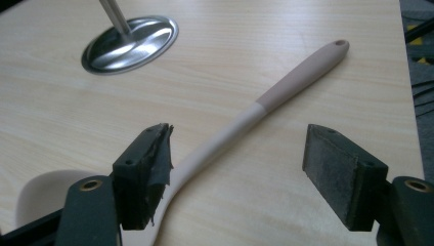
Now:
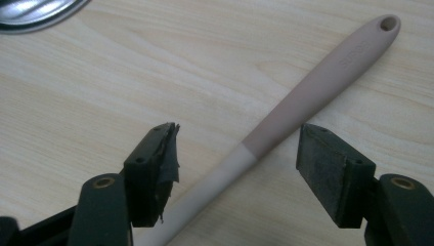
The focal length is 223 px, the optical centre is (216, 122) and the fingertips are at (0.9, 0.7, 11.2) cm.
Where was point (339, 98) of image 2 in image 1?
[318, 84]
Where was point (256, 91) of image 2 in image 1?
[263, 85]
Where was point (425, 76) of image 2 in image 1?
[378, 68]
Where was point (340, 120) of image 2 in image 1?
[322, 95]
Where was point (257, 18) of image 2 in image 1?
[261, 53]
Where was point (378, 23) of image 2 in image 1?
[333, 43]
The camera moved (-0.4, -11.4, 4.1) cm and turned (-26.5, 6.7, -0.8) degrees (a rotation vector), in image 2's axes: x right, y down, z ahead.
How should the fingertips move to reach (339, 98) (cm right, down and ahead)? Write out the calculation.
Match in image 1: (318, 84)
Lens distortion: small
Without the rotation = (318, 84) rotated by (26.5, -6.7, 0.8) degrees = (307, -34)
Shift in y = -34 − 98 = -132 px
Pixels from centre = -34 − 122 = -156 px
Depth = (focal length × move down − pixels from centre × move ahead) ÷ shift = (223 × (-11.4) − (-156) × 4.1) ÷ (-132) = (-2542.2 − (-639.6)) ÷ (-132) = -1902.6 ÷ (-132) = 14.4 cm
Right of the camera = (x − centre x) × depth ÷ focal length = (339 − 216) × 14.4 ÷ 223 = 7.9 cm
Down from the camera = (y − centre y) × depth ÷ focal length = (98 − 122) × 14.4 ÷ 223 = -1.5 cm
From the fingertips = (right, down, depth) − fingertips = (7.9, -1.5, 14.4) − (0.9, 0.7, 11.2) = (7.0, -2.2, 3.2) cm
Would the fingertips close on that exact spot? no
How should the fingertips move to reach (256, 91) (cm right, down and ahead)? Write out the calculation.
Match in image 1: (263, 85)
Lens distortion: small
Without the rotation = (263, 85) rotated by (26.5, -6.7, 0.8) degrees = (244, -37)
Shift in y = -37 − 91 = -128 px
Pixels from centre = -37 − 122 = -159 px
Depth = (focal length × move down − pixels from centre × move ahead) ÷ shift = (223 × (-11.4) − (-159) × 4.1) ÷ (-128) = (-2542.2 − (-651.9)) ÷ (-128) = -1890.3 ÷ (-128) = 14.8 cm
Right of the camera = (x − centre x) × depth ÷ focal length = (256 − 216) × 14.8 ÷ 223 = 2.7 cm
Down from the camera = (y − centre y) × depth ÷ focal length = (91 − 122) × 14.8 ÷ 223 = -2.1 cm
From the fingertips = (right, down, depth) − fingertips = (2.7, -2.1, 14.8) − (0.9, 0.7, 11.2) = (1.8, -2.8, 3.6) cm
Would the fingertips close on that exact spot? no
